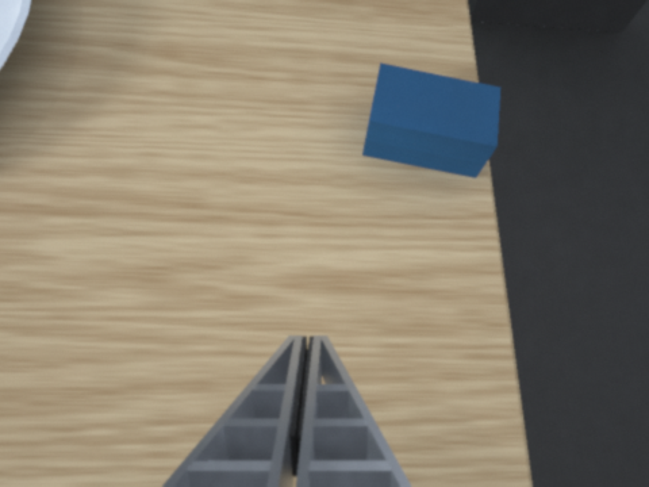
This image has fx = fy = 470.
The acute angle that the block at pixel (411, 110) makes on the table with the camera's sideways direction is 11°.
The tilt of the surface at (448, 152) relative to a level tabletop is 90°.
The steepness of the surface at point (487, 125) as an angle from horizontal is 0°.
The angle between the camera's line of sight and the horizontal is 68°.
